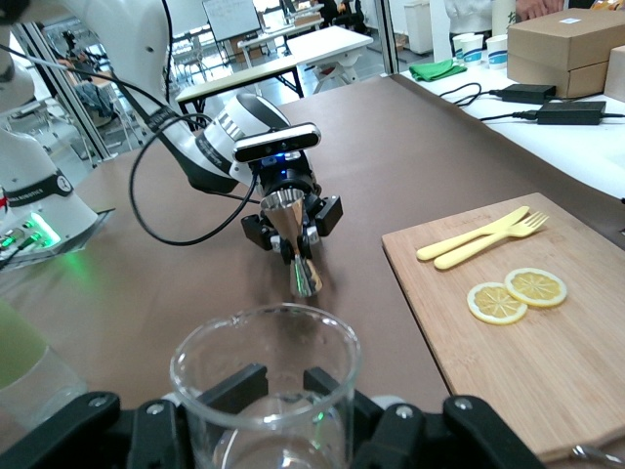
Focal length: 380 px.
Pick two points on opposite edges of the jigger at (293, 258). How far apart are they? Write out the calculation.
True size ≈ 12.4 cm
Opposite edges: (280, 190), (301, 296)
Apparent size = sqrt((301 - 280)^2 + (296 - 190)^2) = 108 px
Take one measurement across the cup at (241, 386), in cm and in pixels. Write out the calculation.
True size ≈ 5.4 cm
Opposite edges: (174, 386), (354, 386)
Apparent size = 354 - 174 = 180 px
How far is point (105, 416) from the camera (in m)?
0.100
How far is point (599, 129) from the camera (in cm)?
68.9
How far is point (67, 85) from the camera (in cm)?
131.2
